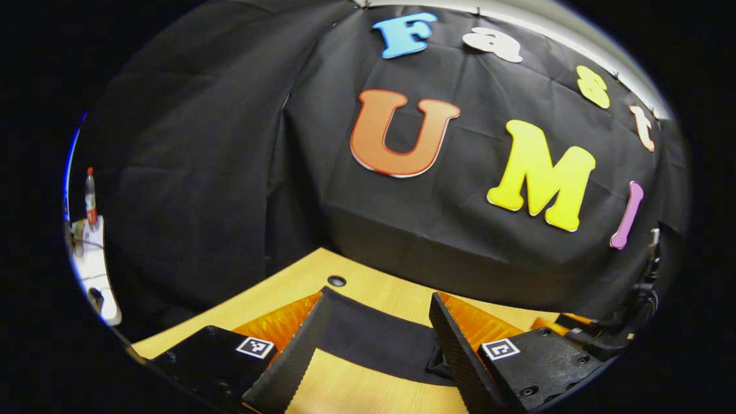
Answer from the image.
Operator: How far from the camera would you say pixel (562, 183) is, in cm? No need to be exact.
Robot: ~41 cm
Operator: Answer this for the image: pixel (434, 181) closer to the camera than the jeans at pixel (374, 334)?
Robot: no
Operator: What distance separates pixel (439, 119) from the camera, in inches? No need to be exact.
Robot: ~21 in
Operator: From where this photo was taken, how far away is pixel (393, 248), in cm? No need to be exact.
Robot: ~60 cm
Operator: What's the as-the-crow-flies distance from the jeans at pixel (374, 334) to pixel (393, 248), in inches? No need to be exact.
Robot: ~12 in
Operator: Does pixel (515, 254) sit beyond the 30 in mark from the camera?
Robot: no
